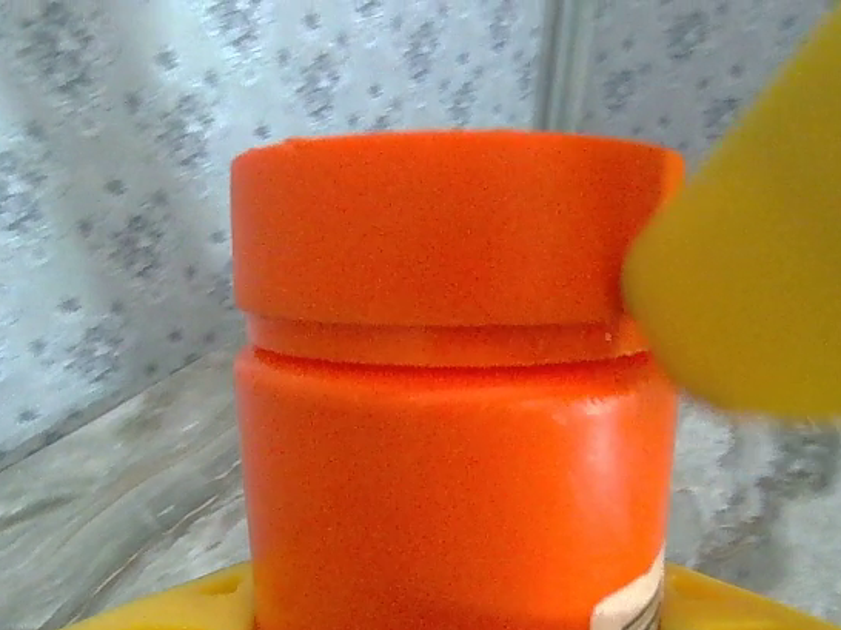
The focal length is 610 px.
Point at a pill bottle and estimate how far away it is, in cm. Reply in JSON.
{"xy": [455, 462], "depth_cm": 5.0}
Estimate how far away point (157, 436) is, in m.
0.430
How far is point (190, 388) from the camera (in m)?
0.463
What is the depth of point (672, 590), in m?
0.076
